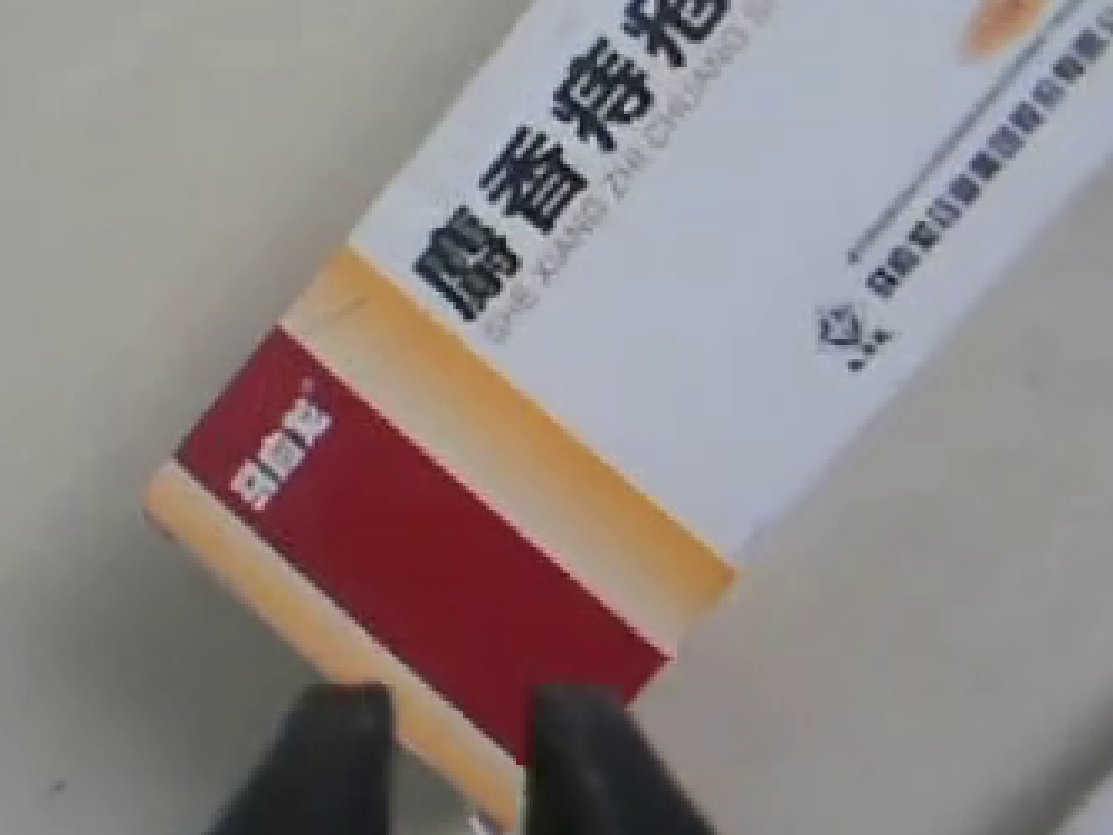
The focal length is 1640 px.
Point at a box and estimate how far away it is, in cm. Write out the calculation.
Location: (685, 243)
Endpoints: (479, 75), (881, 409)
Size in the image = sqrt((881 - 479)**2 + (409 - 75)**2) = 523 px
True size ~ 5.9 cm
Depth = focal length * true size / size in the image = 1640 * 5.9 / 523 = 18.5 cm
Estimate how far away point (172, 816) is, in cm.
23.4
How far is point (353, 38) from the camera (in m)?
0.226
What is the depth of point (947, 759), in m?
0.213
